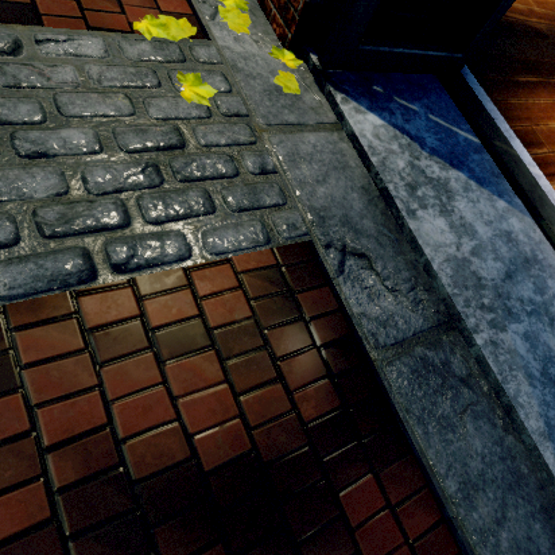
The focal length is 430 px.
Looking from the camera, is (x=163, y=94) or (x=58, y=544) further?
(x=163, y=94)

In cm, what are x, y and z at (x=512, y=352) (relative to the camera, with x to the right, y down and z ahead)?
(113, 36, 194)

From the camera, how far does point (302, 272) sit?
74.3 inches

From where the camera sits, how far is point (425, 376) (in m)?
1.80

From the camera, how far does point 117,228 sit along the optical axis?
5.57 feet

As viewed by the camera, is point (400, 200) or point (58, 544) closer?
point (58, 544)

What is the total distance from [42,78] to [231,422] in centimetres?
159

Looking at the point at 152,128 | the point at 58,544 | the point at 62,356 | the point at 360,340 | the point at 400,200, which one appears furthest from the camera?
the point at 400,200

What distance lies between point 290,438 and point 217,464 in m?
0.26

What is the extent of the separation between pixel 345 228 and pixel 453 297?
62 centimetres

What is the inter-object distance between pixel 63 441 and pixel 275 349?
2.39 ft

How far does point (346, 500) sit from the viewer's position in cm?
149

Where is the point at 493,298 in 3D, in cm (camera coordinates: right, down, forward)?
(110, 11, 207)

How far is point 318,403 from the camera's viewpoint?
5.32 ft

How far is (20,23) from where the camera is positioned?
2070 mm

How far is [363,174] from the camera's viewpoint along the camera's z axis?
229 centimetres

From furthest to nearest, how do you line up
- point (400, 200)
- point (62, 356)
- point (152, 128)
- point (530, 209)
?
point (530, 209), point (400, 200), point (152, 128), point (62, 356)

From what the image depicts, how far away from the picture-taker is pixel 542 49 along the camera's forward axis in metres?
3.93

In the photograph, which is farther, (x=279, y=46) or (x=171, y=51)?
(x=279, y=46)

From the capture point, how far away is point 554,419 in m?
1.83

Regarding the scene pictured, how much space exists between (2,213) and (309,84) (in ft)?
5.55

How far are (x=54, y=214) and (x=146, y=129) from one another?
1.86 feet

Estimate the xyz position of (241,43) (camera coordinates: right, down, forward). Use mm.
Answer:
(-184, -1299, 2465)
